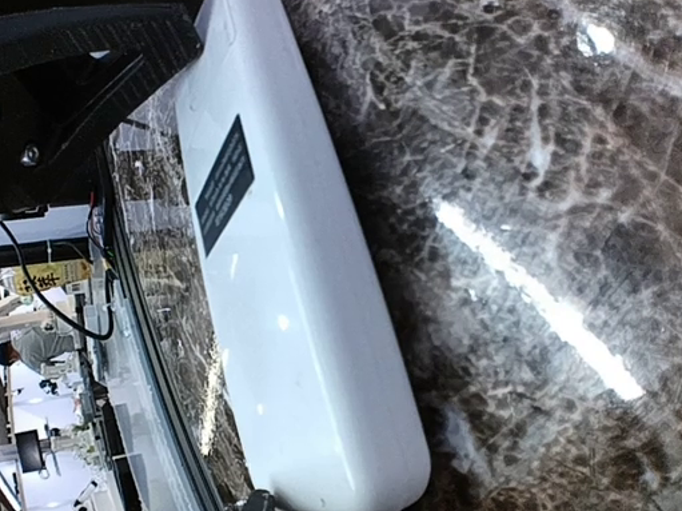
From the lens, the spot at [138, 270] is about 31.3 cm away.
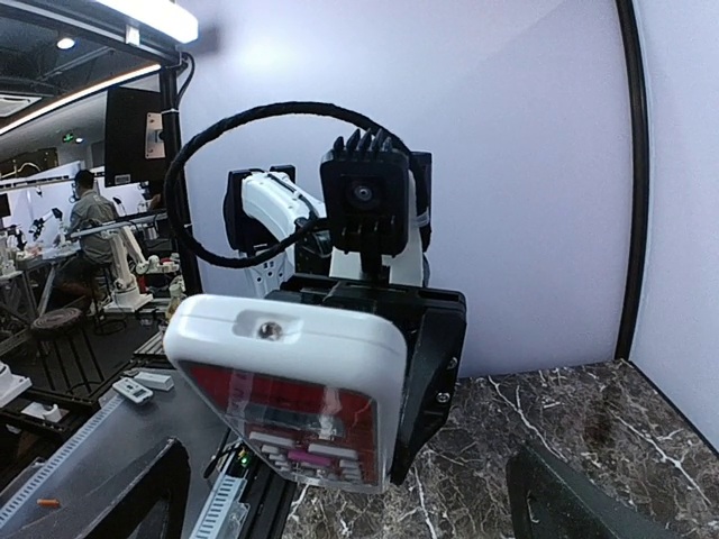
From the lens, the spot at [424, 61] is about 66.3 cm away.
